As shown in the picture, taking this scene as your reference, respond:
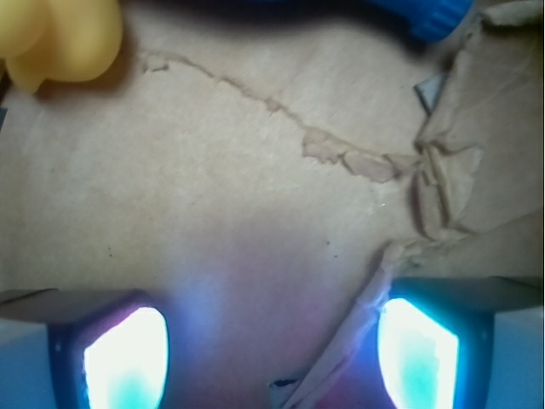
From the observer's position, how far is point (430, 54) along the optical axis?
6.6 cm

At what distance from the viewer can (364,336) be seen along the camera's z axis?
0.215ft

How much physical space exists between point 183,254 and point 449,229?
62 millimetres

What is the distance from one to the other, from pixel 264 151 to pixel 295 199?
14 mm

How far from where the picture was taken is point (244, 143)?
0.220 feet

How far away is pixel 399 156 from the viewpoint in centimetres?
6.4

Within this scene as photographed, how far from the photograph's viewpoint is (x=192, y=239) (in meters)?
0.07

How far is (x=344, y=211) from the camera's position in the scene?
66 millimetres

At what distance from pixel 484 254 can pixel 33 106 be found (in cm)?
11.6

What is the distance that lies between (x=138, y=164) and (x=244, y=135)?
0.087 ft

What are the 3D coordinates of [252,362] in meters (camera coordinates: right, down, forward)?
(-0.002, 0.037, 0.066)

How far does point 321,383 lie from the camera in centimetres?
6.6

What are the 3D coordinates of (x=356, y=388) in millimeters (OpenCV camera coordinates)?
(24, 44, 66)

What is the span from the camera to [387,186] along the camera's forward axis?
0.214ft

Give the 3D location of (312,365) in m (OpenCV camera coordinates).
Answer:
(0.013, 0.038, 0.066)

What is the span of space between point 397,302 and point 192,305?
0.05 metres

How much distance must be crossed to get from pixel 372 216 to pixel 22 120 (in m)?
0.09

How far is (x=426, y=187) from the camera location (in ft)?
0.20
